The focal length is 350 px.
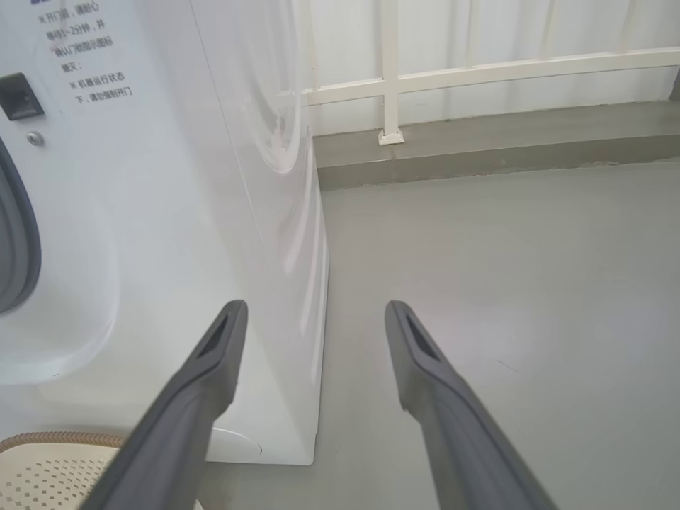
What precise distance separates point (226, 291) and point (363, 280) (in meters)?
0.486

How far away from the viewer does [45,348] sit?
1.003 ft

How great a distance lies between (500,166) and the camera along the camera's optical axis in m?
0.925

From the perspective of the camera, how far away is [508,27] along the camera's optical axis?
2.929ft

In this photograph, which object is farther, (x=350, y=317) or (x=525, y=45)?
(x=525, y=45)

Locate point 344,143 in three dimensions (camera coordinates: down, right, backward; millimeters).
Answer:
(-325, 14, -1018)

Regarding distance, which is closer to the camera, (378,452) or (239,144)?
(239,144)

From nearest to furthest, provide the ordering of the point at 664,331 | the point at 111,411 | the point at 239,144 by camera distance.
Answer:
the point at 239,144 → the point at 111,411 → the point at 664,331

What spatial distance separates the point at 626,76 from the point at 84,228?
1315mm

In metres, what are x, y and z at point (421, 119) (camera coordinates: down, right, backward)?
(-0.410, 0.247, -1.074)

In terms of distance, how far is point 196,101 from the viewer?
0.551 feet

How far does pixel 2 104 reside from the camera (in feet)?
0.533

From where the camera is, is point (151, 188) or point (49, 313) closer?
point (151, 188)

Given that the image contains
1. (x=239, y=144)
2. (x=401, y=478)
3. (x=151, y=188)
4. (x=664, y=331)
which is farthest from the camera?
(x=664, y=331)

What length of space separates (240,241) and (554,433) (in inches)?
18.30

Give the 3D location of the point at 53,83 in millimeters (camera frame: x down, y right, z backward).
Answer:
(-78, -129, -142)

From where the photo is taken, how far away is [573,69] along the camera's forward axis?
2.905ft

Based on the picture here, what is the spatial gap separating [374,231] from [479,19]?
22.79 inches

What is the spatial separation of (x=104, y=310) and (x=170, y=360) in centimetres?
6.6

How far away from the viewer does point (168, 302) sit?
232mm

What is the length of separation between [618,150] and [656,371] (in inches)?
24.70

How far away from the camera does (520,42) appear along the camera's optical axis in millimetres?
914

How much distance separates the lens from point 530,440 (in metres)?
0.447
